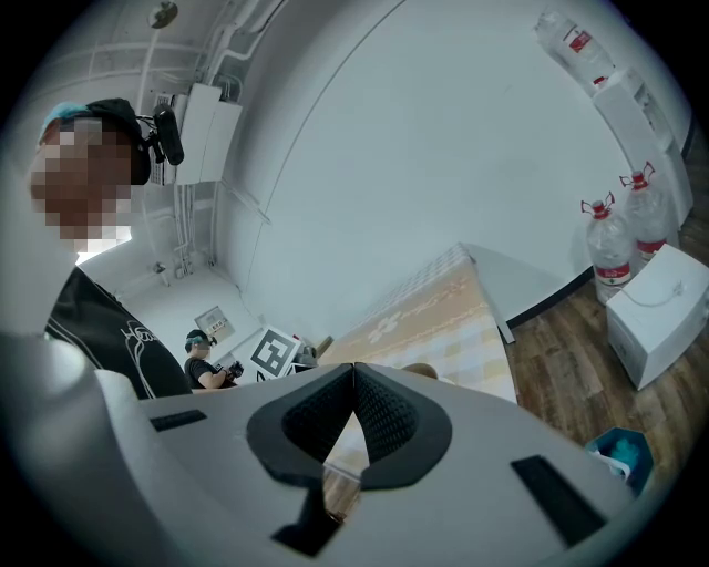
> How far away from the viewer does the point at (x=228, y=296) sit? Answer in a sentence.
The depth of the point at (x=228, y=296) is 2.48 metres.
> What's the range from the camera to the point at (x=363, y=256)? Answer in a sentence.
The point at (x=363, y=256) has a depth from the camera of 1.21 metres.
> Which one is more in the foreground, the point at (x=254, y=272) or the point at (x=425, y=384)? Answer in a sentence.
When the point at (x=254, y=272) and the point at (x=425, y=384) are compared by distance to the camera, the closer is the point at (x=425, y=384).
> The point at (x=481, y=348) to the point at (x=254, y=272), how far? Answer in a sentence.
Between the point at (x=481, y=348) and the point at (x=254, y=272), the distance is 2.44 metres.
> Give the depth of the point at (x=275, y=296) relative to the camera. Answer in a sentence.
From the viewpoint of this photo, the point at (x=275, y=296) is 2.04 metres away.
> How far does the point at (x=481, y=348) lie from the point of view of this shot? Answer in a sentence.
The point at (x=481, y=348) lies at roughly 0.22 metres from the camera.
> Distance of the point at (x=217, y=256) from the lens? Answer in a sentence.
The camera sees the point at (x=217, y=256) at a depth of 2.49 metres.
